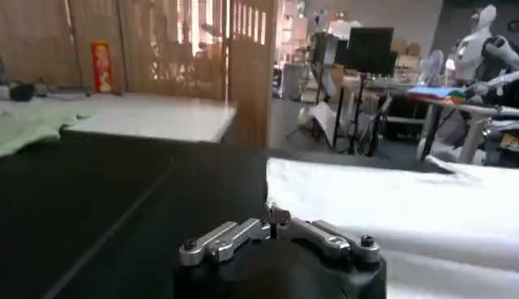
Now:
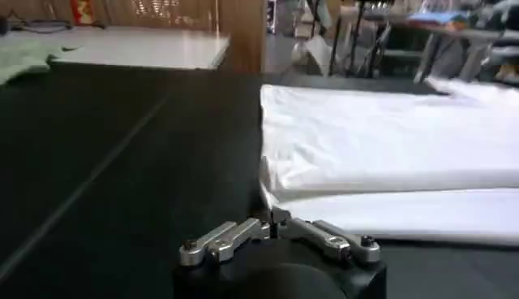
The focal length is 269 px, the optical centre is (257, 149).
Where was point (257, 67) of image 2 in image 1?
[262, 133]
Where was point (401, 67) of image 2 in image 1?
[404, 132]
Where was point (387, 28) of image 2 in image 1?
[388, 99]
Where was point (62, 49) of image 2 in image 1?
[76, 117]
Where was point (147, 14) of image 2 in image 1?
[163, 79]
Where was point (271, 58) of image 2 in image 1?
[277, 121]
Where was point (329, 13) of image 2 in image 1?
[333, 82]
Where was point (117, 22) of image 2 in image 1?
[134, 89]
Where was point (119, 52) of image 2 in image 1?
[130, 120]
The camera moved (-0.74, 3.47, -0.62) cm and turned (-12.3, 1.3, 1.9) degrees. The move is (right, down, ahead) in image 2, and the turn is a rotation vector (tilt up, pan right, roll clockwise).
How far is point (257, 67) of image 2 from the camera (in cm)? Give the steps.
Same point in image 1: (262, 133)
Lens distortion: small
Corrected for the turn = (262, 133) rotated by (12.3, -1.3, -1.9) degrees = (254, 73)
Parallax in y = 73 - 67 = 6 px, too small to triangulate
Depth: about 103.7 cm
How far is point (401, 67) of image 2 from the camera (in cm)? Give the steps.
Same point in image 1: (404, 132)
Lens distortion: small
Corrected for the turn = (404, 132) rotated by (12.3, -1.3, -1.9) degrees = (400, 68)
Parallax in x = 400 - 401 = -1 px, too small to triangulate
Depth: about 373.3 cm
